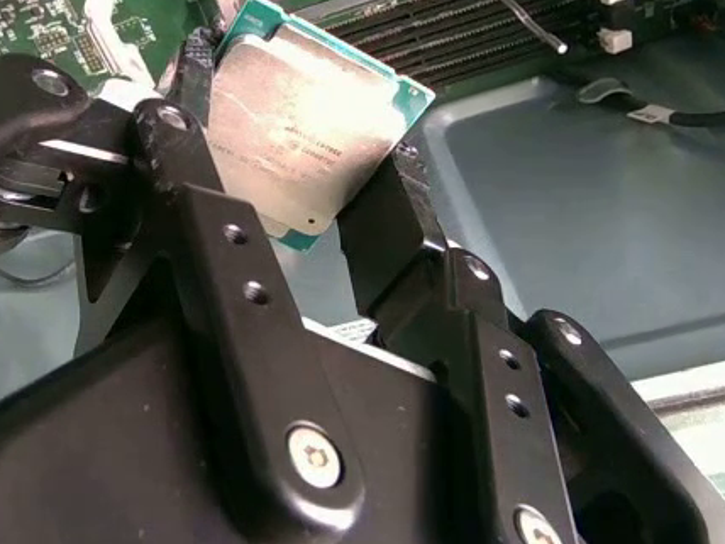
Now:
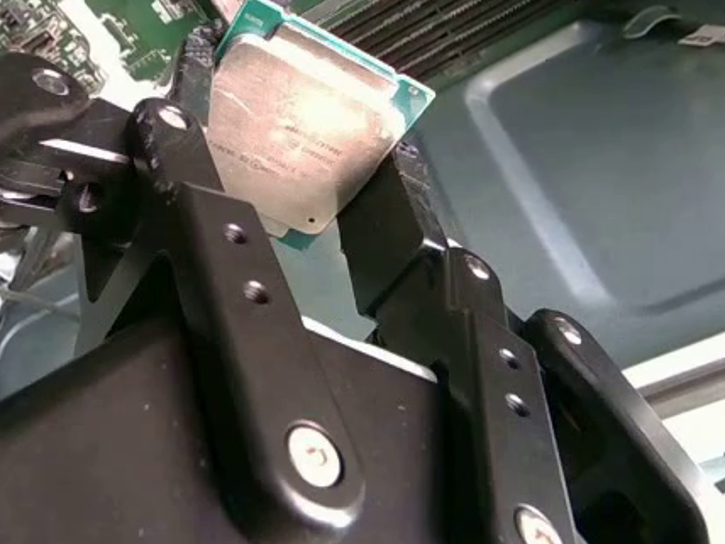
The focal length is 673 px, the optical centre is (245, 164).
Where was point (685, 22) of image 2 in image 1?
[635, 98]
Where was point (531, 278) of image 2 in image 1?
hidden
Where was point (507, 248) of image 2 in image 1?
hidden
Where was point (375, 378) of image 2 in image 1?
on the gripper
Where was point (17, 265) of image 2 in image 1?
out of view
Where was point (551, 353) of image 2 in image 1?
on the gripper
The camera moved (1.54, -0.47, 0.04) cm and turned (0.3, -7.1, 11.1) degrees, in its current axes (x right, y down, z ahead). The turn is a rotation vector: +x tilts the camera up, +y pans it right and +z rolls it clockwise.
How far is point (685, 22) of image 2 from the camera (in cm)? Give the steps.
In image 1: (635, 98)
Lens distortion: small
With the camera's turn undone = (635, 98) rotated by (-0.3, 7.1, -11.1) degrees = (733, 8)
Parallax in x = 733 - 685 = 48 px
Pixels from centre = 733 - 245 = 488 px
Depth = (focal length * move right - pixels from centre * move ahead) / parallax = (673 * 1.54 - 488 * 0.04) / 48 = (1036.42 - 19.52) / 48 = 1016.9 / 48 = 21.2 cm
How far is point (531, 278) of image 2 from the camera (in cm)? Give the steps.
In image 1: hidden, so can't triangulate
Estimated depth: about 18.1 cm
